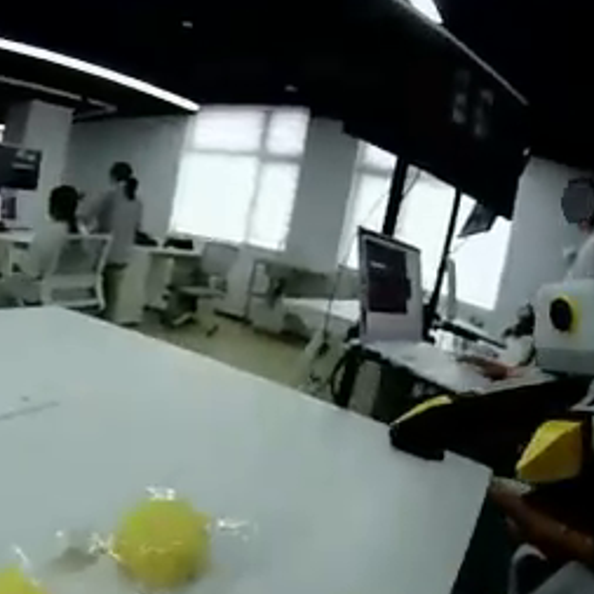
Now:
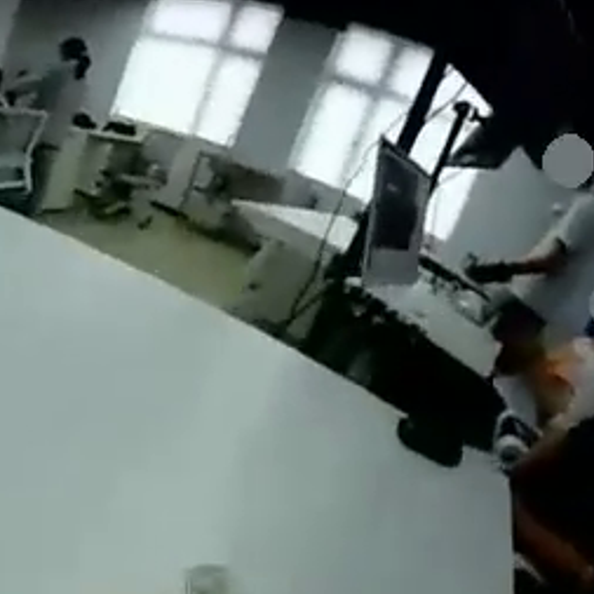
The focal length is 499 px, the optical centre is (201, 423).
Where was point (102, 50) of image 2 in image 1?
[150, 170]
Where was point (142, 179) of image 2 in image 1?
[204, 290]
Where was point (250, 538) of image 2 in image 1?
[262, 484]
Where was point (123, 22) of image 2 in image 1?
[167, 141]
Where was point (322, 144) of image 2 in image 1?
hidden
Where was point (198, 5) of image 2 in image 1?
[233, 117]
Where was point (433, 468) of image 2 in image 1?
[419, 461]
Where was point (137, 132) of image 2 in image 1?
[194, 246]
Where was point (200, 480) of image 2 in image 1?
[232, 458]
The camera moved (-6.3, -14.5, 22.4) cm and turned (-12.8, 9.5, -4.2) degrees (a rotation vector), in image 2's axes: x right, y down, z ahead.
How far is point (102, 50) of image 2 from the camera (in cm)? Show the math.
Match in image 1: (150, 170)
Lens distortion: too large to triangulate
Estimated depth ≈ 454.5 cm
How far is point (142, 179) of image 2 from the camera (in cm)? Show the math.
Match in image 1: (204, 290)
Lens distortion: too large to triangulate
Estimated depth ≈ 414.0 cm
